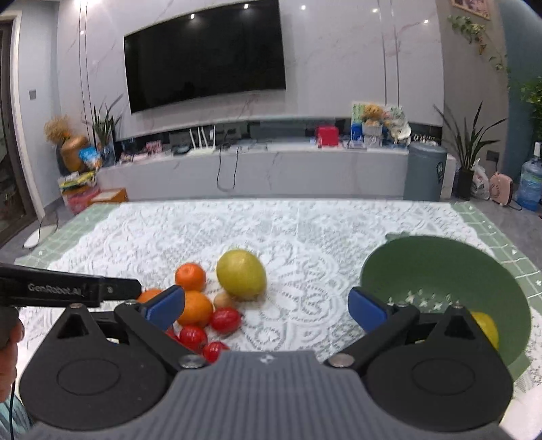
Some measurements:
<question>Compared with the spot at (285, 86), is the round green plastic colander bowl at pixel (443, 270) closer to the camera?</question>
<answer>Yes.</answer>
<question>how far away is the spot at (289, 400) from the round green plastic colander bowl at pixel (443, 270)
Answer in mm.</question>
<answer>314</answer>
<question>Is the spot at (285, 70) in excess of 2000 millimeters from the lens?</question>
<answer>No.</answer>
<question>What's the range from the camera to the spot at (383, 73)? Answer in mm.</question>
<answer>1404</answer>
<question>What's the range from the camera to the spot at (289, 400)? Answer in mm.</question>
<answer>40</answer>
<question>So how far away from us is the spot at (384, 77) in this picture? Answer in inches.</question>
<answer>55.8</answer>
